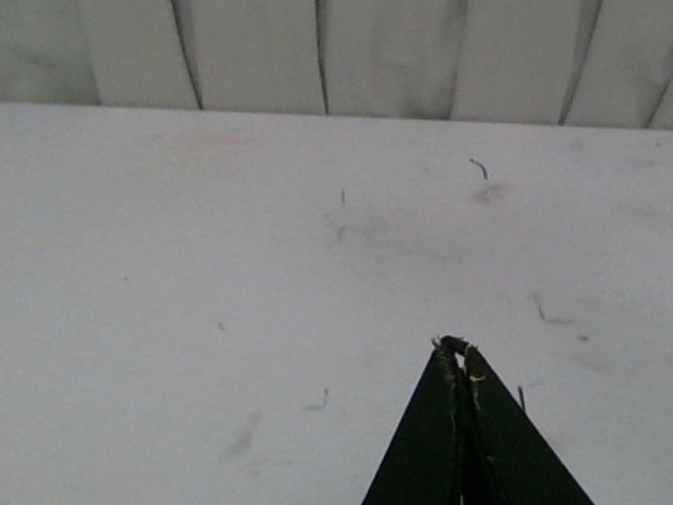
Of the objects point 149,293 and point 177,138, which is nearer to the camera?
point 149,293

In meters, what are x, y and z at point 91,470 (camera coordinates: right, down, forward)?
(-0.124, 0.110, 0.381)

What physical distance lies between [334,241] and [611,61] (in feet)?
1.007

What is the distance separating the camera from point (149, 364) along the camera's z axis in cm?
43.8

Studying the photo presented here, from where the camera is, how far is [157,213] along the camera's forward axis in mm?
563

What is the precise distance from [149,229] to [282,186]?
113mm

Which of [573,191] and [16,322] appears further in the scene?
[573,191]

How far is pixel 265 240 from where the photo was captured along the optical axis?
536 mm

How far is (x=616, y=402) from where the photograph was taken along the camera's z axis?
411 mm

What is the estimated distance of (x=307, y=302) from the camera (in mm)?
481

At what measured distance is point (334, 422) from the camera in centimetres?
40.1

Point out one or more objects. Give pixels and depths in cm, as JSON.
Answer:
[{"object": "white table", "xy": [170, 295], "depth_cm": 48.8}]

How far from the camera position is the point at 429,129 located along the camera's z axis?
671 millimetres

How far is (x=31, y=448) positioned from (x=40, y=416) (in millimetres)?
21

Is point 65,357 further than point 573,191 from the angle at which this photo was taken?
No

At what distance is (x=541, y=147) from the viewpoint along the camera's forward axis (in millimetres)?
644

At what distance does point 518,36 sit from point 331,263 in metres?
0.268

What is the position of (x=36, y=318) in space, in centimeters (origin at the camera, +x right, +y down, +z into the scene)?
(-19.1, 4.1, 47.1)
